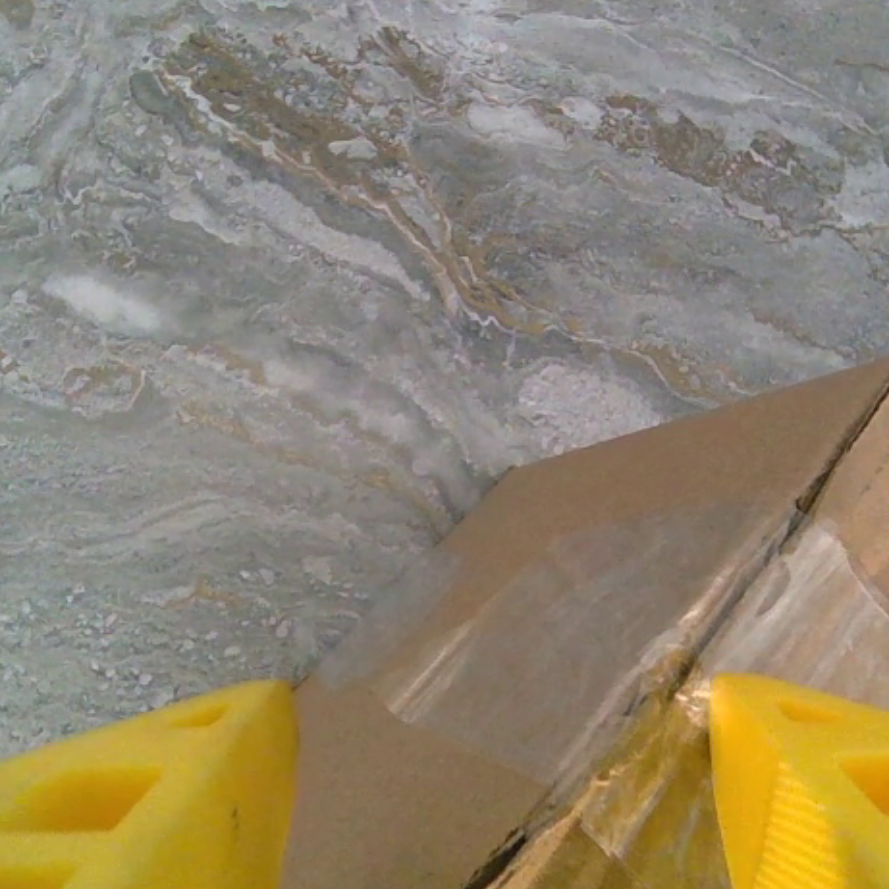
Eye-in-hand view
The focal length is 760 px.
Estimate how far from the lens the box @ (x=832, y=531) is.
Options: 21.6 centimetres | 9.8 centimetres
9.8 centimetres
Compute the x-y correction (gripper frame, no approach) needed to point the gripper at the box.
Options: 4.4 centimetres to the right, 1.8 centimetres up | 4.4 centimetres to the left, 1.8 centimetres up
4.4 centimetres to the right, 1.8 centimetres up
